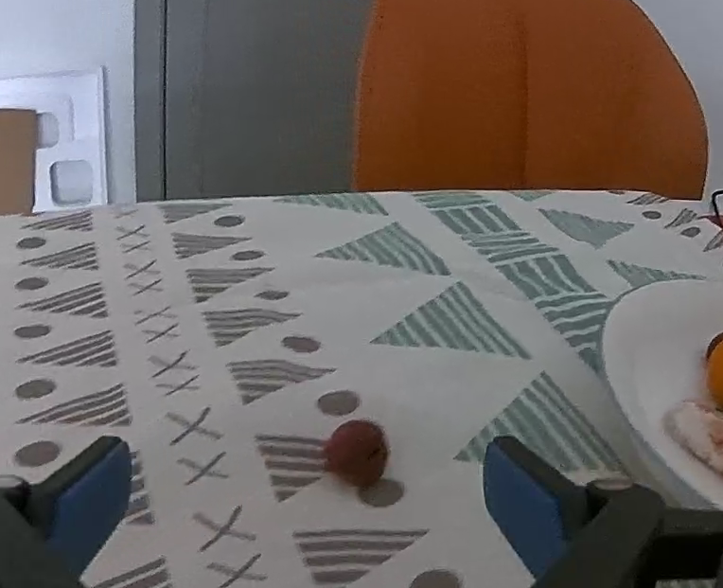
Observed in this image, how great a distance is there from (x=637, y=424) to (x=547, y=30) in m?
0.65

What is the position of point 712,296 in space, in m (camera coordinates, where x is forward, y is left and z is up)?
(0.360, -0.197, -0.002)

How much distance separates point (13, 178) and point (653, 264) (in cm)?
144.3

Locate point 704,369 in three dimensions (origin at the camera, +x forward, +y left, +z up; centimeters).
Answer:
(33.8, -18.1, -4.0)

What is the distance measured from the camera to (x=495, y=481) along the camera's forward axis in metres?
0.14

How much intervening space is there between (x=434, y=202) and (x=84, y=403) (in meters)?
0.30

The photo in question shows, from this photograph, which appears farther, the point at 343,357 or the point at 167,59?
the point at 167,59

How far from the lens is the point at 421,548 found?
24.2cm

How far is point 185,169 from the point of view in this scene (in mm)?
1657

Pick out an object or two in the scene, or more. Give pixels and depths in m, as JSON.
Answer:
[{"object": "patterned tablecloth", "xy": [92, 311], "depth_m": 0.340}]

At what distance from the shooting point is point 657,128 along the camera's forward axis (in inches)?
31.37

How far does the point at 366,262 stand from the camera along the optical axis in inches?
16.15

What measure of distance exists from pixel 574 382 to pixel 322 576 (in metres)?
0.17

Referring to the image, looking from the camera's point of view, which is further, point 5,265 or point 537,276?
point 537,276

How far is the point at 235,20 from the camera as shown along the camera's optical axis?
1.52 m

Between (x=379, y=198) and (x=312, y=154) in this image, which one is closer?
(x=379, y=198)

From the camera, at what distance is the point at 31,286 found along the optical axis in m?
0.35

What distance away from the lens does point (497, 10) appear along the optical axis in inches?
29.75
